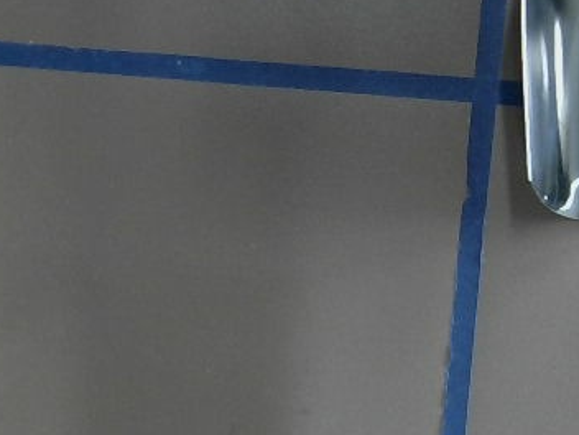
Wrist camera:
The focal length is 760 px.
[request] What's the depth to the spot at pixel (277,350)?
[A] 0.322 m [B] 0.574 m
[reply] [A] 0.322 m
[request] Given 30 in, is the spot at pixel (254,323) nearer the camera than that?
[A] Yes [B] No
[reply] [A] Yes
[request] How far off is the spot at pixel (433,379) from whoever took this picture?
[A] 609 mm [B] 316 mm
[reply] [B] 316 mm
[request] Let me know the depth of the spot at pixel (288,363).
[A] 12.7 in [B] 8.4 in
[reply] [A] 12.7 in
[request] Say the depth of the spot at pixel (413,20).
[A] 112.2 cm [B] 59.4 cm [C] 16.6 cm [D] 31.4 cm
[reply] [D] 31.4 cm
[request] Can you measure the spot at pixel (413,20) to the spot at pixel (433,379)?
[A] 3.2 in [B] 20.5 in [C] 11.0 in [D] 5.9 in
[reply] [D] 5.9 in
